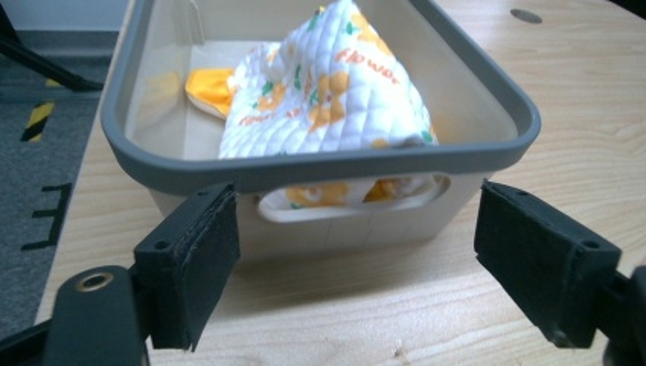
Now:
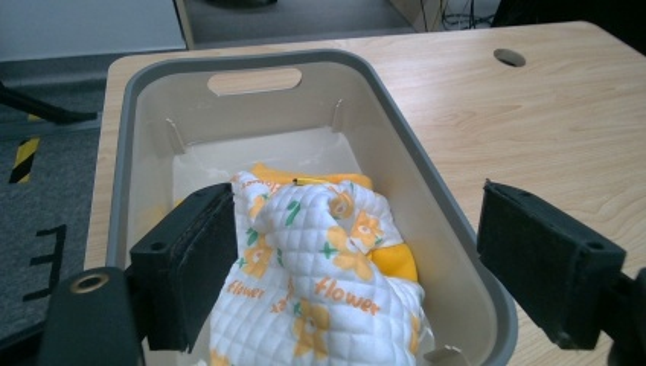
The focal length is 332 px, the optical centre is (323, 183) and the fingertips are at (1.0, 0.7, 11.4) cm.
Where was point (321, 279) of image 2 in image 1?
[343, 50]
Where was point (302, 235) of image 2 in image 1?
[324, 28]
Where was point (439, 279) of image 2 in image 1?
[453, 120]
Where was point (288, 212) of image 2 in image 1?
[310, 23]
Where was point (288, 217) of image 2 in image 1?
[309, 25]
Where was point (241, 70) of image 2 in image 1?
out of view
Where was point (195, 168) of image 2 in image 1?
[214, 57]
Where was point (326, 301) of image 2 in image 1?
[347, 65]
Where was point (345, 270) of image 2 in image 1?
[367, 43]
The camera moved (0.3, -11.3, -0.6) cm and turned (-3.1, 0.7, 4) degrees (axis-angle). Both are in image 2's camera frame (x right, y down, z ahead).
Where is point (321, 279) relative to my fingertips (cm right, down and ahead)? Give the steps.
Match in image 1: (343, 50)
Lens distortion: small
With the camera's turn undone = (343, 50) rotated by (3.1, -0.7, -4) degrees = (329, 28)
Shift in y = 28 − 279 = -251 px
Pixels from centre = 28 − 183 = -155 px
Depth = (focal length × move down − pixels from centre × move ahead) / shift = (332 × (-11.3) − (-155) × (-0.6)) / (-251) = (-3751.6 − 93) / (-251) = -3844.6 / (-251) = 15.3 cm
Right of the camera = (x − centre x) × depth / focal length = (321 − 323) × 15.3 / 332 = -0.1 cm
Down from the camera = (y − centre y) × depth / focal length = (279 − 183) × 15.3 / 332 = 4.4 cm
Offset = (right, down, depth) − fingertips = (-0.1, 4.4, 15.3) − (1.0, 0.7, 11.4) = (-1.1, 3.7, 3.9) cm
Between the fingers? no
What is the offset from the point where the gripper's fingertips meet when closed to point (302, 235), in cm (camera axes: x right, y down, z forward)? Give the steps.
Match in image 1: (324, 28)
Lens distortion: small
With the camera's turn undone = (324, 28) rotated by (3.1, -0.7, -4) degrees = (308, 6)
Shift in y = 6 − 235 = -229 px
Pixels from centre = 6 − 183 = -177 px
Depth = (focal length × move down − pixels from centre × move ahead) / shift = (332 × (-11.3) − (-177) × (-0.6)) / (-229) = (-3751.6 − 106.2) / (-229) = -3857.8 / (-229) = 16.8 cm
Right of the camera = (x − centre x) × depth / focal length = (302 − 323) × 16.8 / 332 = -1.1 cm
Down from the camera = (y − centre y) × depth / focal length = (235 − 183) × 16.8 / 332 = 2.6 cm
Offset = (right, down, depth) − fingertips = (-1.1, 2.6, 16.8) − (1.0, 0.7, 11.4) = (-2.1, 1.9, 5.4) cm
Between the fingers? no
